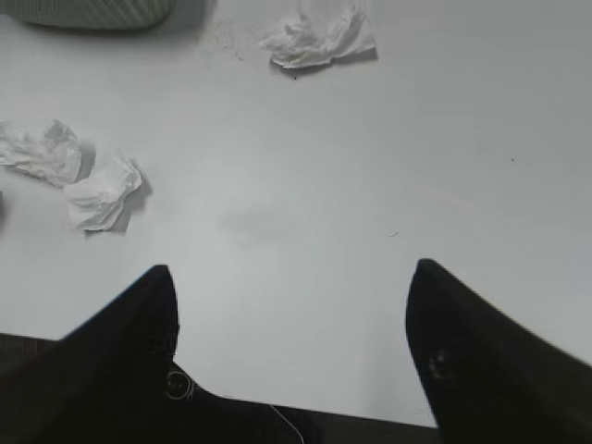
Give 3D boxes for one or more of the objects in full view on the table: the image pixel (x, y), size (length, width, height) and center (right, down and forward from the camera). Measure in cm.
1. crumpled white tissue: [95, 203], [6.9, 4.6, 2.8], [-16.5, -2.5, 39.3] cm
2. crumpled white tissue: [293, 43], [9.7, 3.3, 4.0], [2.0, -15.9, 40.0] cm

